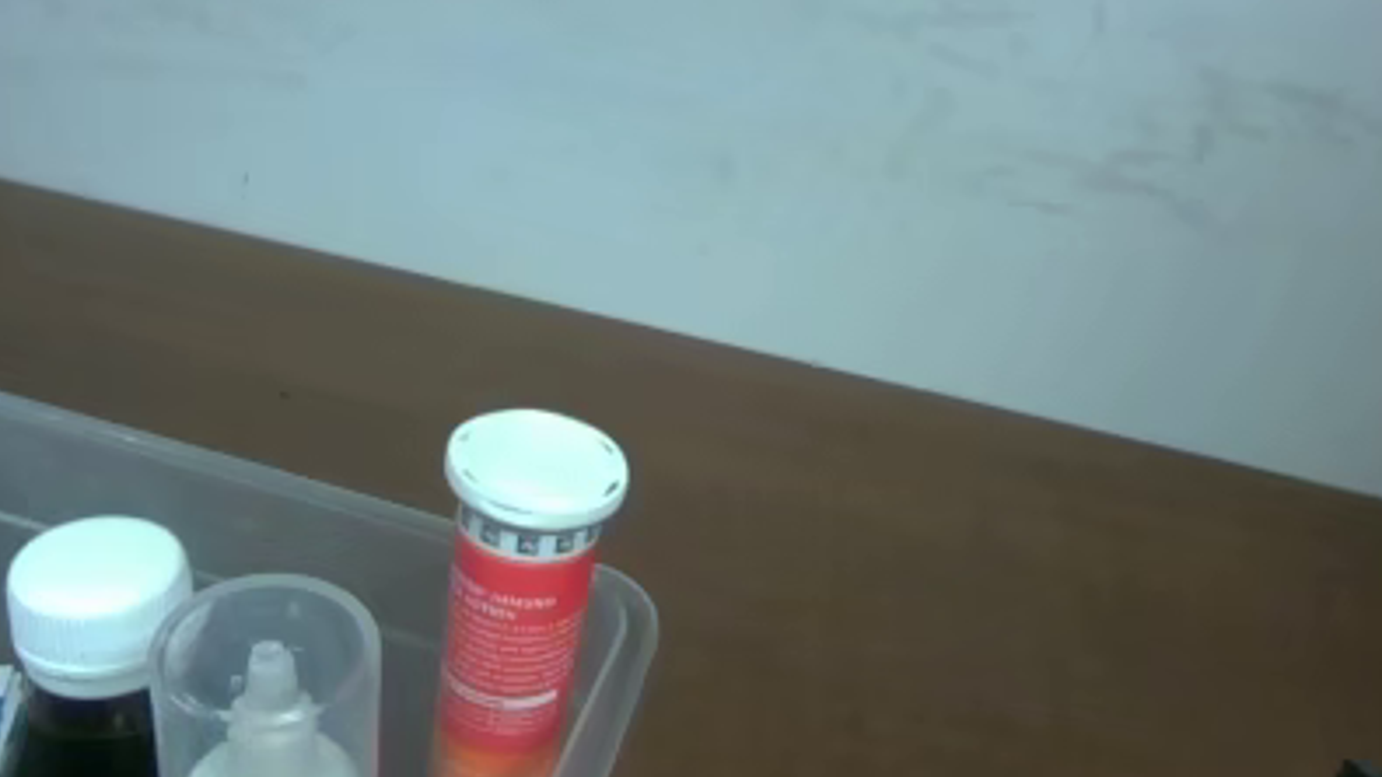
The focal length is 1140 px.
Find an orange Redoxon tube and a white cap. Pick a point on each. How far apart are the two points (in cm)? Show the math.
Orange Redoxon tube: pixel (533, 467), depth ≈ 21.8 cm
White cap: pixel (96, 575), depth ≈ 20.6 cm
Offset in the image plane ≈ 8.1 cm
Depth offset = 21.8 - 20.6 = 1.2 cm
Straight-line distance = √(offset in the image plane² + depth offset²) = √(8.1² + 1.2²) = 8.2 cm
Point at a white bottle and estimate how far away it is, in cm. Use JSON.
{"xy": [267, 645], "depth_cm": 16.3}
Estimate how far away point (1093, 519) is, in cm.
54.2
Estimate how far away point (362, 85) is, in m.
0.620
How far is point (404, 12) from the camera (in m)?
0.599
